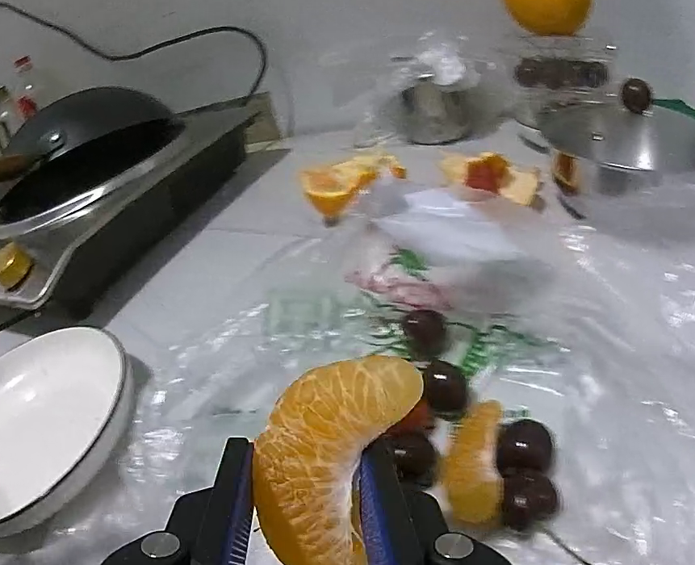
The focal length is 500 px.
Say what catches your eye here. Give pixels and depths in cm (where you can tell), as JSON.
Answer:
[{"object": "lidded steel pot", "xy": [630, 156], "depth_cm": 33.2}, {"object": "peeled orange segment", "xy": [324, 462], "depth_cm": 10.8}, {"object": "white plate", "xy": [43, 414], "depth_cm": 30.5}, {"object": "clear plastic bag", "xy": [673, 374]}]

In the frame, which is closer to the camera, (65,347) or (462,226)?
(462,226)

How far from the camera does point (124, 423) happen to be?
26.3 cm

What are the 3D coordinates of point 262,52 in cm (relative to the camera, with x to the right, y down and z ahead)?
(-11.6, -33.6, 65.9)

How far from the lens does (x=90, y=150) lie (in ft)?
1.752

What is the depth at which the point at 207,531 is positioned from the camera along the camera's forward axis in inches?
3.09

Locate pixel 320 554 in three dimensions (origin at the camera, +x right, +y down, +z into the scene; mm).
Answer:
(-5, 62, 102)

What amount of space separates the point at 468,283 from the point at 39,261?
34.4 centimetres

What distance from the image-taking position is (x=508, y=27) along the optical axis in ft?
1.820

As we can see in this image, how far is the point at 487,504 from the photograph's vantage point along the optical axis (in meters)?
0.183

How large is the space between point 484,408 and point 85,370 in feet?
0.916

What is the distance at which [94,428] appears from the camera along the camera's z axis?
282mm

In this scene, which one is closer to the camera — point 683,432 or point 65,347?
point 683,432

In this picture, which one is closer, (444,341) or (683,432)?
(683,432)

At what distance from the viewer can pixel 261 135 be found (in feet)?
2.401

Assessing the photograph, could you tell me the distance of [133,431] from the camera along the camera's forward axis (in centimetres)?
27.6

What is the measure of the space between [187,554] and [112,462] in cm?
22.7

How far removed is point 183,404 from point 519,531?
196mm
